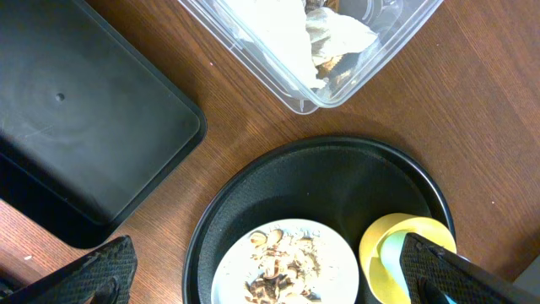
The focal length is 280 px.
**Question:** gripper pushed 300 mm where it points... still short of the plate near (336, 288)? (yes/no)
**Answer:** no

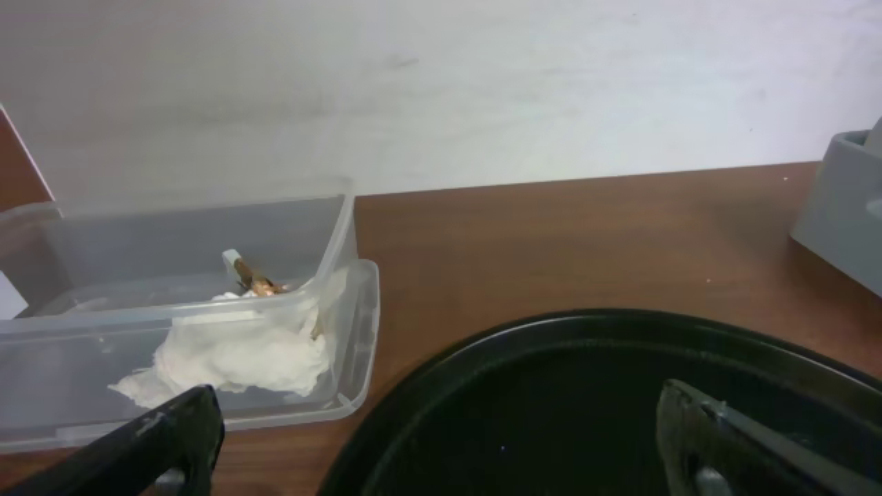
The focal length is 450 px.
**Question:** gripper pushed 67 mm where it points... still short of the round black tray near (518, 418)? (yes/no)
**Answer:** yes

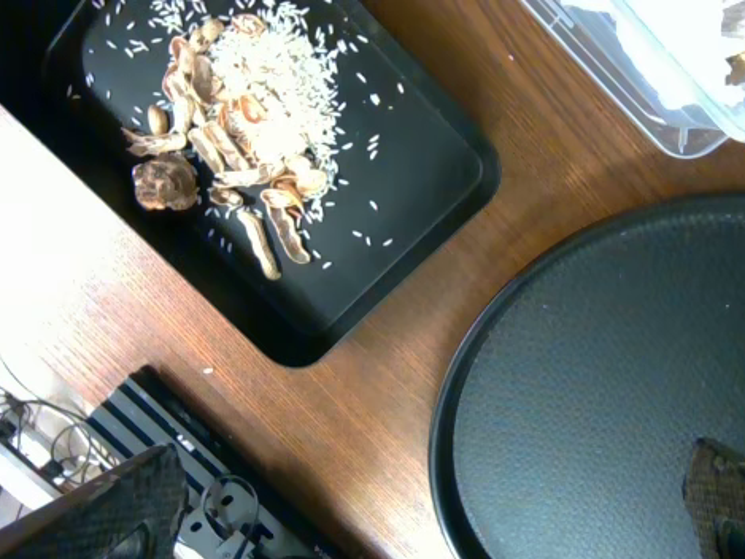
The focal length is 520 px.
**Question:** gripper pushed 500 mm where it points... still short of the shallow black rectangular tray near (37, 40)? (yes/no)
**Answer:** no

